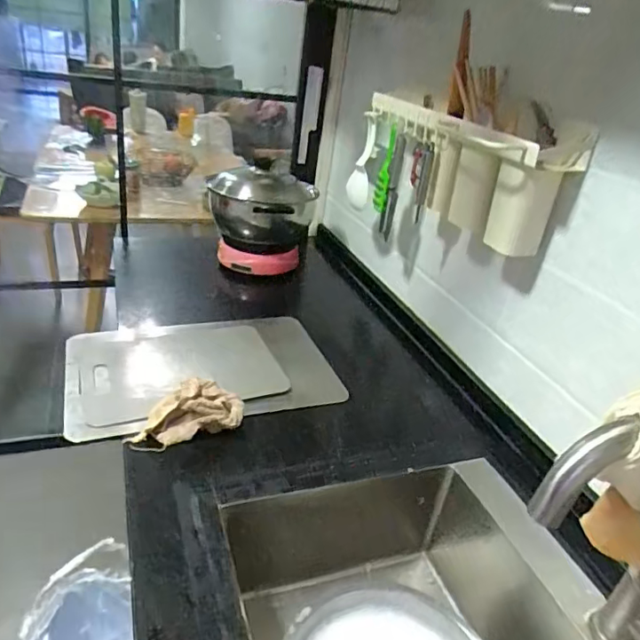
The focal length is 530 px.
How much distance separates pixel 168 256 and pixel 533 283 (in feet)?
2.847

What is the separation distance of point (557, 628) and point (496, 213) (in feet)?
1.905

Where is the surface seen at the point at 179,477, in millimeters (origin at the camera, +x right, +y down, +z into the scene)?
(-183, 205, 687)

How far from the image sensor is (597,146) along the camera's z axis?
0.681 metres

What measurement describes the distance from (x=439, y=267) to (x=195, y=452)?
1.882 feet

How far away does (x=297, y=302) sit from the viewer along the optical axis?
4.030ft

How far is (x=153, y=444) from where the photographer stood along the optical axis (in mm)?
744

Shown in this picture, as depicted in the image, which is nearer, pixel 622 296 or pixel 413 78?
pixel 622 296

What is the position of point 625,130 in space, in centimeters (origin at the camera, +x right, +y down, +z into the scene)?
(37.4, -23.2, 65.6)

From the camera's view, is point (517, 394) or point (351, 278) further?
point (351, 278)

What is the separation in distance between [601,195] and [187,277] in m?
0.893

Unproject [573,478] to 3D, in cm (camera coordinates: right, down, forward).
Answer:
(17.6, 10.9, 37.3)

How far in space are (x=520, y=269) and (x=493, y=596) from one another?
19.11 inches

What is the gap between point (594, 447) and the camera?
1.206 feet

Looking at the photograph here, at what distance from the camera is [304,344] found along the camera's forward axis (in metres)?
0.993

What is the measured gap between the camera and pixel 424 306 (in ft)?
3.551

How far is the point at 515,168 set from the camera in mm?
718

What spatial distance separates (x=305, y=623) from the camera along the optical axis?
65.1 centimetres

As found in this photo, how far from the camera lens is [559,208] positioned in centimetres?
73.9

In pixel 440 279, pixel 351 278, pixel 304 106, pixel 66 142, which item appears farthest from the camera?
pixel 66 142

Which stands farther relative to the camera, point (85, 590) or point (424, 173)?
point (424, 173)

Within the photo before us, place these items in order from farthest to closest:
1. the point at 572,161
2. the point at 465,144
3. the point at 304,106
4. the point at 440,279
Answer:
the point at 304,106 > the point at 440,279 > the point at 465,144 > the point at 572,161

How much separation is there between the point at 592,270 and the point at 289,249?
71.6cm
